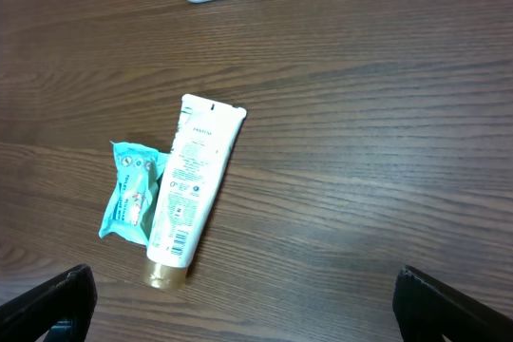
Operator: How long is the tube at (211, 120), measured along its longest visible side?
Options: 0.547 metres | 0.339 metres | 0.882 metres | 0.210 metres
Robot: 0.210 metres
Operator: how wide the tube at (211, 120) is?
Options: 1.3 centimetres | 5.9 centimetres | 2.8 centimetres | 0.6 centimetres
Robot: 5.9 centimetres
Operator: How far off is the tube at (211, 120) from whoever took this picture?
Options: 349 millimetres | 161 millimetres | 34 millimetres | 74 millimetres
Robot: 349 millimetres
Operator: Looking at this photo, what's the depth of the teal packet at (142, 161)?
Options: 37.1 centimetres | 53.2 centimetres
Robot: 37.1 centimetres
